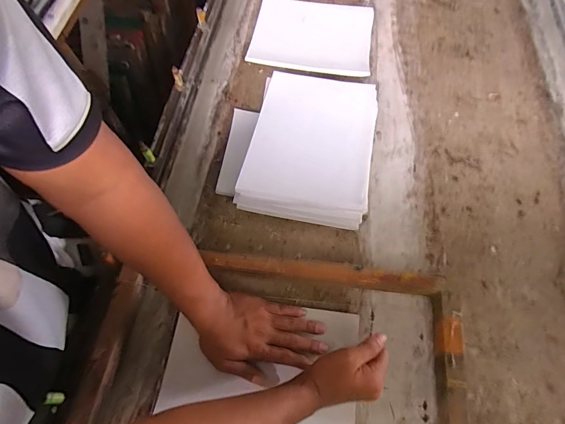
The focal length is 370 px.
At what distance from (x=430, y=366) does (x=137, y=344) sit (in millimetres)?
430

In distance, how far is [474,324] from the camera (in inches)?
22.12

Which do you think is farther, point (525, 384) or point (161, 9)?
point (161, 9)

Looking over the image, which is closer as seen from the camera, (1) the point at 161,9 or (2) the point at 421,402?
(2) the point at 421,402

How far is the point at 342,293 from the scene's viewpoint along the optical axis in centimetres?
59.6

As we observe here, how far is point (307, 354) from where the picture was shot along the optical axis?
1.744 feet

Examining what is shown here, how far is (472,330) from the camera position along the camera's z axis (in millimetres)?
558

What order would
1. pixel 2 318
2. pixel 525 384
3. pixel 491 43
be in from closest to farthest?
1. pixel 2 318
2. pixel 525 384
3. pixel 491 43

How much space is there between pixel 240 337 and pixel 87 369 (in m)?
0.198

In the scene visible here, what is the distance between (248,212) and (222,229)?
0.175 ft

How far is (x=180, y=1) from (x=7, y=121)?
5.033ft

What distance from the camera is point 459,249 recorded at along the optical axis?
618 millimetres

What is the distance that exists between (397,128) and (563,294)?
1.378 ft

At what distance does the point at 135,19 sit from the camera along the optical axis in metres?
1.379

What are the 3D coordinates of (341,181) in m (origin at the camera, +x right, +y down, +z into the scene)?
(0.100, -0.051, 0.611)

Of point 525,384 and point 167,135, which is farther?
point 167,135

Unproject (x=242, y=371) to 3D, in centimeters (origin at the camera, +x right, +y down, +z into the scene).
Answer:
(-5.4, 22.3, 52.8)

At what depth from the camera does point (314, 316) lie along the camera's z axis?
1.881 feet

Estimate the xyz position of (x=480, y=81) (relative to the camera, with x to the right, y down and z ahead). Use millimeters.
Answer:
(448, -294, 792)

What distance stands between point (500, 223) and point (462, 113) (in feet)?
0.845

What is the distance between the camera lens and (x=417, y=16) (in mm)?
892

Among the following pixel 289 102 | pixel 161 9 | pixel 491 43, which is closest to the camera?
pixel 289 102

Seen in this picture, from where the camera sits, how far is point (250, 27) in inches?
34.25
